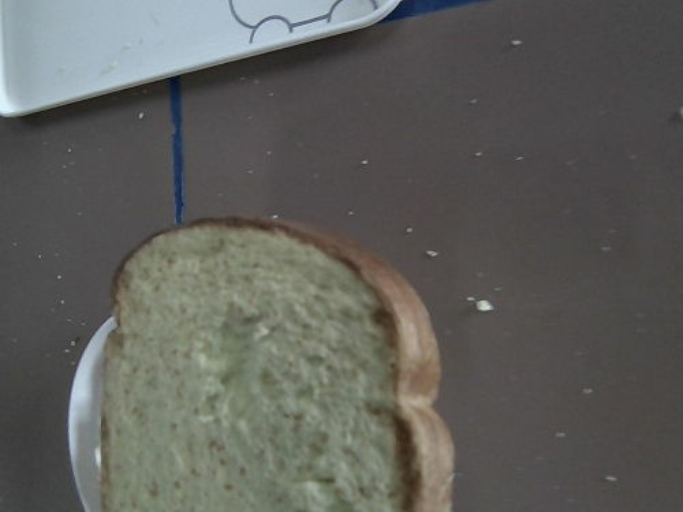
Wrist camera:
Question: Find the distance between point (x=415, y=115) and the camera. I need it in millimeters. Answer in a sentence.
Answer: The camera is 341 millimetres from point (x=415, y=115).

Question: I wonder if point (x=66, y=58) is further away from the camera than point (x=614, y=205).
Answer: yes

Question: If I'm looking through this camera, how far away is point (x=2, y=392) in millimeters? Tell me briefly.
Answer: Roughly 535 millimetres.

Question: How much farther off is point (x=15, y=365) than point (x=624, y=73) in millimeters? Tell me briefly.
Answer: 234 millimetres.

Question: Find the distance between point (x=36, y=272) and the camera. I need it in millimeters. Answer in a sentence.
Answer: The camera is 506 millimetres from point (x=36, y=272).

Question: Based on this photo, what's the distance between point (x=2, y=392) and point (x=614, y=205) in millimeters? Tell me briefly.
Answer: Estimated: 500 millimetres.

